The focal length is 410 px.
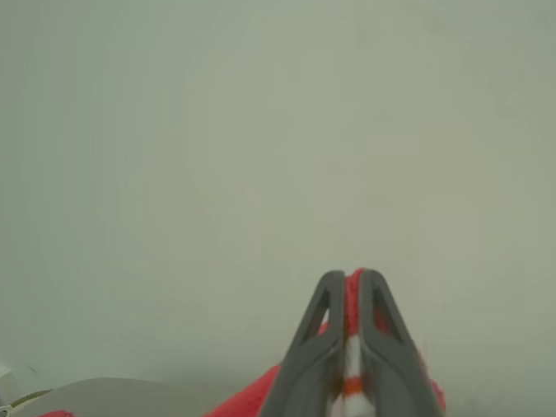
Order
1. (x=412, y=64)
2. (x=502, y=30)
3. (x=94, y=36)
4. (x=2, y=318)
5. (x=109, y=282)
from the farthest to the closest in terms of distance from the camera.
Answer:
(x=2, y=318) > (x=109, y=282) > (x=94, y=36) > (x=412, y=64) > (x=502, y=30)

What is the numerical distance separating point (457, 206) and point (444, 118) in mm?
97

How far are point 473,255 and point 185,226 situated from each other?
411mm

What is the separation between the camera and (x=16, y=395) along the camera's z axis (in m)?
1.06

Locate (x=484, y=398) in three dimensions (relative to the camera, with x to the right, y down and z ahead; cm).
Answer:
(26.1, 24.4, 46.2)

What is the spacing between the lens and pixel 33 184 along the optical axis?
78.7 centimetres

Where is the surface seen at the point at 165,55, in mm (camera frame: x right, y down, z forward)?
(-140, -194, 571)

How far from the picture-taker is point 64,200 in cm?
75.8

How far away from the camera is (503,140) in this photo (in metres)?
0.38

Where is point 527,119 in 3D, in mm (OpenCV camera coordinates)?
(243, -90, 365)

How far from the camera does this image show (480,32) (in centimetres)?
37.1

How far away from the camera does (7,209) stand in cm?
85.1

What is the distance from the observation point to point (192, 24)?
1.765ft

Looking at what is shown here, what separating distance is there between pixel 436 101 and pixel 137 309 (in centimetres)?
59.9

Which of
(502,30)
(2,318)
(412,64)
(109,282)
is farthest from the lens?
(2,318)

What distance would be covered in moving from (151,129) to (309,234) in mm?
269

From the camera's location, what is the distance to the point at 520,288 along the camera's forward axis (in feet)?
1.33

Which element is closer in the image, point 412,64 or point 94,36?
point 412,64

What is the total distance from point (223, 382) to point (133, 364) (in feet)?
0.68

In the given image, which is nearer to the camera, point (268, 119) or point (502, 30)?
point (502, 30)

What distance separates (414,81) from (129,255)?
0.53m

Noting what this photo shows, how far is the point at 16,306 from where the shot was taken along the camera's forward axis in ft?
3.07

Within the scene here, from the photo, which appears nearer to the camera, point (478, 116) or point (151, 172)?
point (478, 116)
